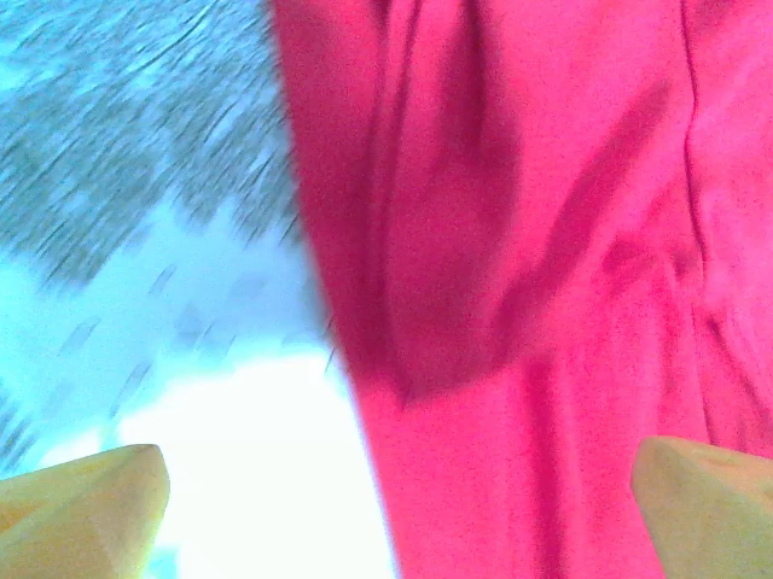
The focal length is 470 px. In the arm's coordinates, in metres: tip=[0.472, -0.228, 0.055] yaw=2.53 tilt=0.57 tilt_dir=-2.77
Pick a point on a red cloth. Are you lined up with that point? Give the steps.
Red cloth: pixel (538, 177)
Going straight down, the gripper lands at: (353, 419)
Offset right in the picture ~ 0.058 m
Offset up in the picture ~ 0.069 m
Picture right, in the arm's axes = (cos(yaw), sin(yaw)) = (cos(2.53), sin(2.53)) = (-0.819, 0.574)
Picture up, in the arm's axes = (-sin(yaw), cos(yaw)) = (-0.574, -0.819)
Move = offset right * picture right + offset up * picture up = 0.058 * (-0.819, 0.574) + 0.069 * (-0.574, -0.819) = (-0.087, -0.023) m
Target = tip + move = (0.472, -0.228) + (-0.087, -0.023) = (0.385, -0.251) m
Distance to move = sqrt((-0.087)**2 + (-0.023)**2) = 0.090 m
Lined up (within 0.02 m)? 0.090 >= 0.02, so no
